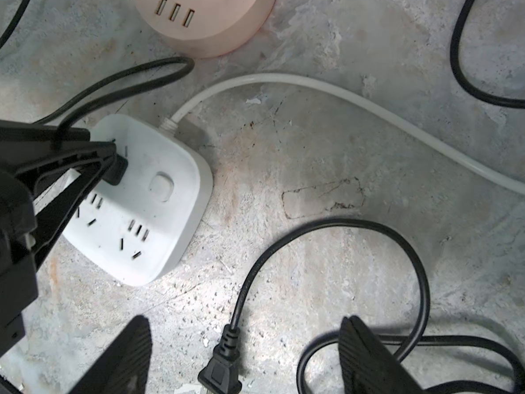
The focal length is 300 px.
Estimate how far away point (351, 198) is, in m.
0.207
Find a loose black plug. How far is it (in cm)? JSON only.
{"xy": [220, 381], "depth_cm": 19.8}
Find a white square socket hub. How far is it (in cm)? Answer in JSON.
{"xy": [180, 206], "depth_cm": 20.1}
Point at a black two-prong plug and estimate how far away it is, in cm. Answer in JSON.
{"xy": [115, 170], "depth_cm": 20.8}
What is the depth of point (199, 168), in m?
0.205
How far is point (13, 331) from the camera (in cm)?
12.0
